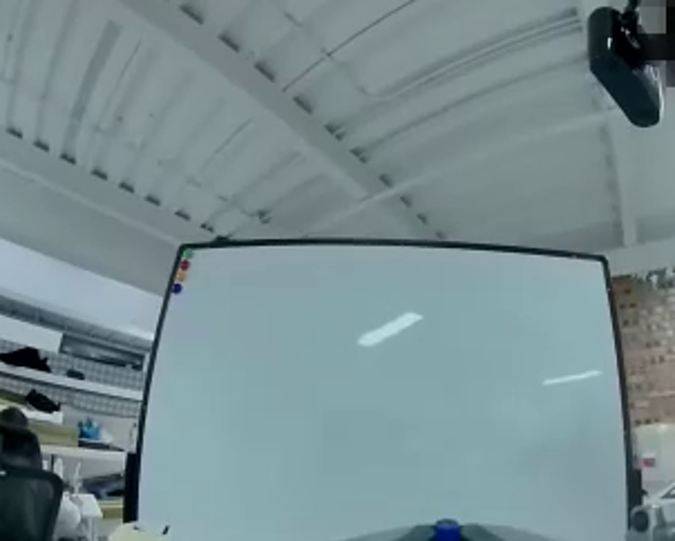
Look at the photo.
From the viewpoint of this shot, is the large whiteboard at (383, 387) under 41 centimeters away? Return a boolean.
false
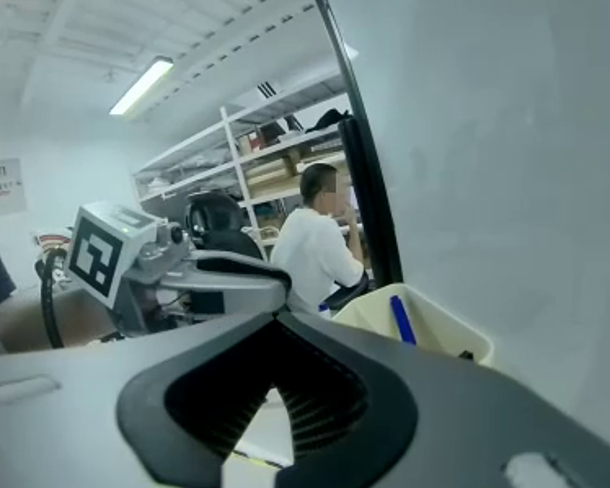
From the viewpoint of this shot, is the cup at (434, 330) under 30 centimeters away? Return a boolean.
true
